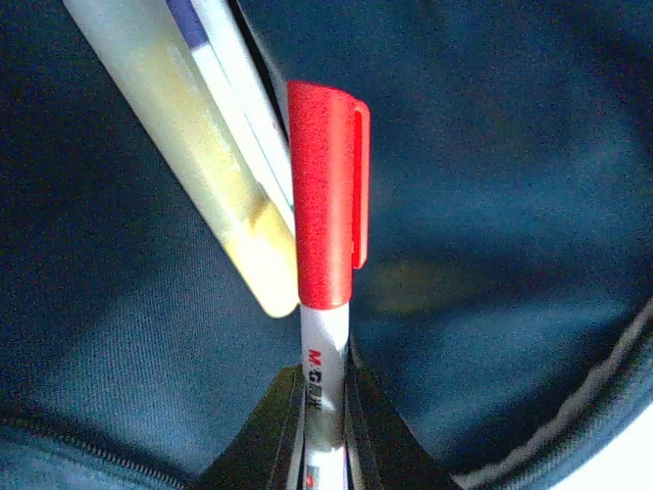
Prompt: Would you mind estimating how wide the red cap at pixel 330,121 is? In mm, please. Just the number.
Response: 15

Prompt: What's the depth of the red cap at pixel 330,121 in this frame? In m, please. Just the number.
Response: 0.069

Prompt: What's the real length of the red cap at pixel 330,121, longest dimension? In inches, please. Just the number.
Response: 1.6

